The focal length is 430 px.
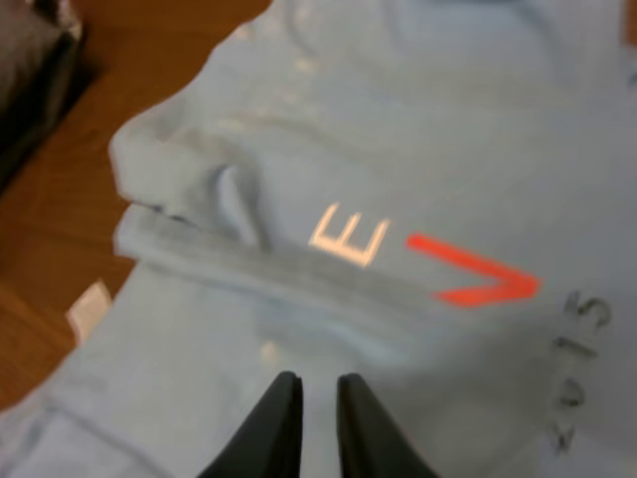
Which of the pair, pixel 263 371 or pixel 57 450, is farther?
pixel 57 450

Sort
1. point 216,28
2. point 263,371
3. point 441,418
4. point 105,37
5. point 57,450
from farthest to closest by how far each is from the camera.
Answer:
point 105,37 > point 216,28 > point 57,450 > point 263,371 > point 441,418

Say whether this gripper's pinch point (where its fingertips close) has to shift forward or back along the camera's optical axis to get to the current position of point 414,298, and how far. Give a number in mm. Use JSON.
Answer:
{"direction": "forward", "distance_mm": 90}

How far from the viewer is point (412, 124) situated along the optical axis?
0.707 feet

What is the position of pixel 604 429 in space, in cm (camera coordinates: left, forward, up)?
(-9.9, 14.7, -6.6)

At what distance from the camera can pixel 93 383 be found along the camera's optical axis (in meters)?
0.226

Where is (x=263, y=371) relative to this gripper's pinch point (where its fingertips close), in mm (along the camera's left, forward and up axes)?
(25, 100, -25)

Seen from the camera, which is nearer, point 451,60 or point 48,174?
point 451,60

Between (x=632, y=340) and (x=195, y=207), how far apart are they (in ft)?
0.640

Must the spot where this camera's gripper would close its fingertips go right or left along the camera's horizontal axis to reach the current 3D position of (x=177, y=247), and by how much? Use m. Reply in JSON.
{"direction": "left", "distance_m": 0.071}

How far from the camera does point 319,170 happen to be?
0.225 m

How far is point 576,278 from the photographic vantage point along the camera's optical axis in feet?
0.547

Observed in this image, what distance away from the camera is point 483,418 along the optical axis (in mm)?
161

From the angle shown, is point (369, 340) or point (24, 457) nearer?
point (369, 340)

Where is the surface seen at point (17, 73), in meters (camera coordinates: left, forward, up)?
(0.196, 0.277, 0.108)

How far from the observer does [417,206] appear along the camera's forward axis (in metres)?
0.199

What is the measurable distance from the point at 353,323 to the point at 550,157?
0.112 meters

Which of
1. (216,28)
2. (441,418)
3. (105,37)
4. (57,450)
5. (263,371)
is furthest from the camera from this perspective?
(105,37)

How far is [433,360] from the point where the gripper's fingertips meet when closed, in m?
0.093

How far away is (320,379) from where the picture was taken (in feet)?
0.611

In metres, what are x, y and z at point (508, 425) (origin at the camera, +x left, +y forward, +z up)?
(-0.070, 0.157, -0.069)

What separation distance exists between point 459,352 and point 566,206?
2.95 inches

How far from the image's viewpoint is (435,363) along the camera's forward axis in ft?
0.568

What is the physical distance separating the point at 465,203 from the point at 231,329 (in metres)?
0.124

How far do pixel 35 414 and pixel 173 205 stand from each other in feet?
0.457

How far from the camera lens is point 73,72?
1.022 feet

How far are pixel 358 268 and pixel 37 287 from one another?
0.688 ft
